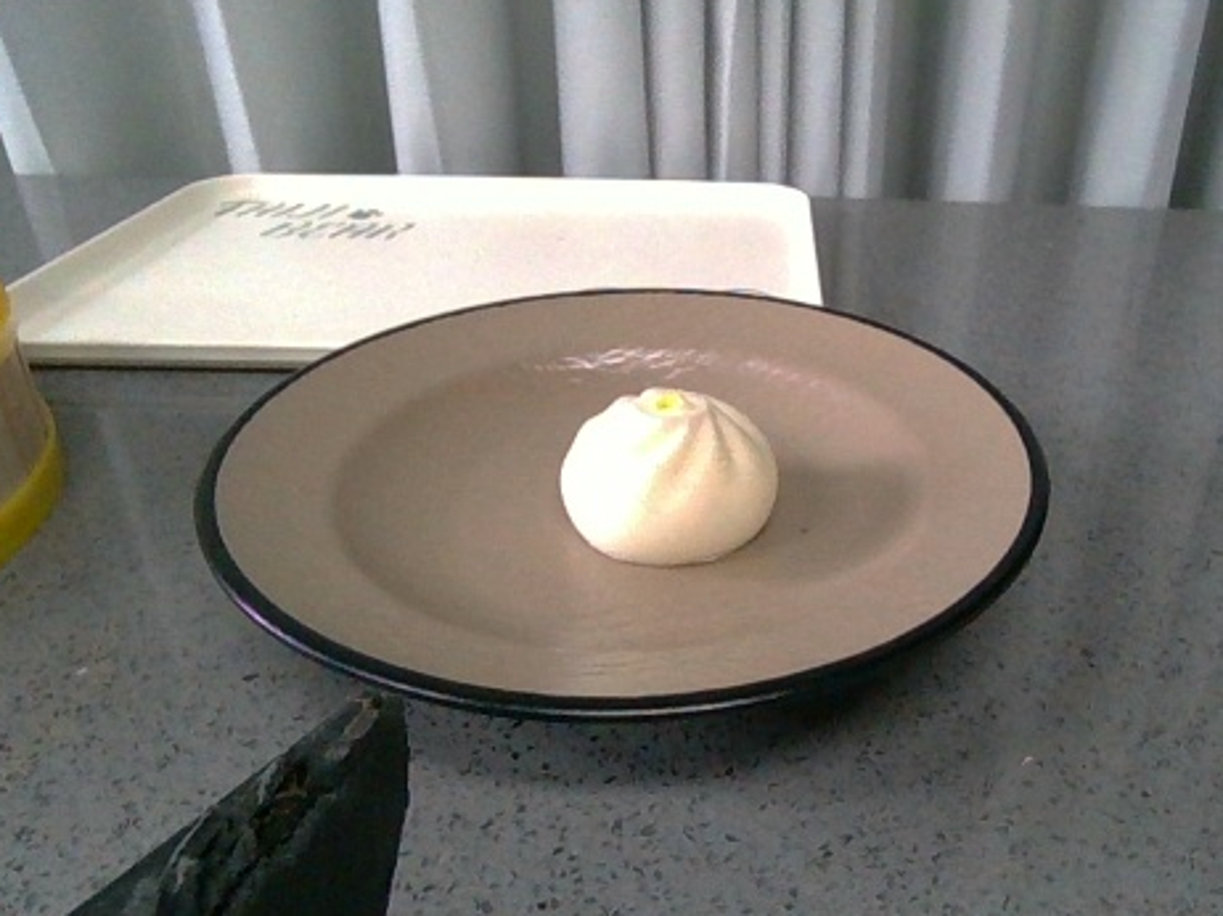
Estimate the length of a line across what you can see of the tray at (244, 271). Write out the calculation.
True span ≈ 38.4 cm
Edges: (38, 271), (816, 271)
Span in pixels = 816 − 38 = 778 px
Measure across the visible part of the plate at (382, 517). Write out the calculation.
True span ≈ 21.0 cm
Edges: (197, 505), (1046, 505)
Span in pixels = 1046 − 197 = 849 px
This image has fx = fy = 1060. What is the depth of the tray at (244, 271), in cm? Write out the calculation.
Depth = focal length × true span / span in pixels = 1060 × 38.4 / 778 = 52.3 cm
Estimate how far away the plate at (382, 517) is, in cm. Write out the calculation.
Depth = focal length × true span / span in pixels = 1060 × 21.0 / 849 = 26.2 cm
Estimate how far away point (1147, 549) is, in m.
0.335
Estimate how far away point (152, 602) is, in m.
0.305
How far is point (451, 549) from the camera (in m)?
0.293
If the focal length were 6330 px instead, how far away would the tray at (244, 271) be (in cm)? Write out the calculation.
Depth = focal length × true span / span in pixels = 6330 × 38.4 / 778 = 312.4 cm
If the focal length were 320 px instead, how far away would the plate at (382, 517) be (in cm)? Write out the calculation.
Depth = focal length × true span / span in pixels = 320 × 21.0 / 849 = 7.9 cm
